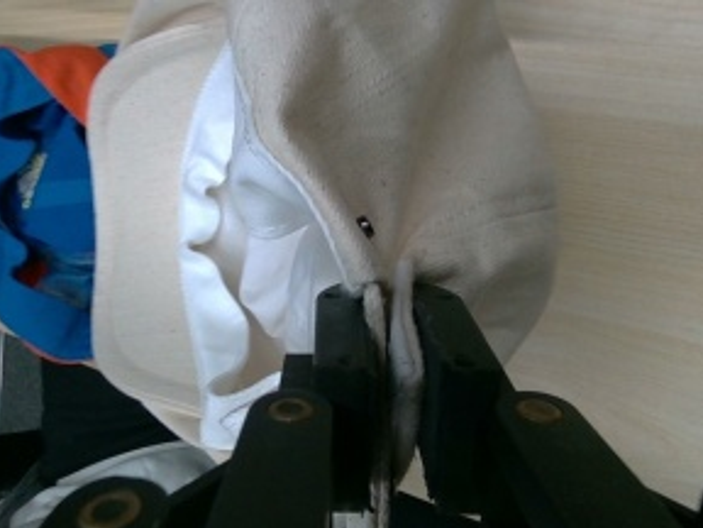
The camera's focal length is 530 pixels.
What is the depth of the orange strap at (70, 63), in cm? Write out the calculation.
Actual size ≈ 3.0 cm
Endpoints: (46, 88), (88, 47)
Size in the image = √((88 - 46)² + (88 - 47)²) = 59 px
Depth = focal length × actual size / size in the image = 530 × 3.0 / 59 = 26.9 cm
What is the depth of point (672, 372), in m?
0.214
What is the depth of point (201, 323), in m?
0.270
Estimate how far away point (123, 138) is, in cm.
26.2
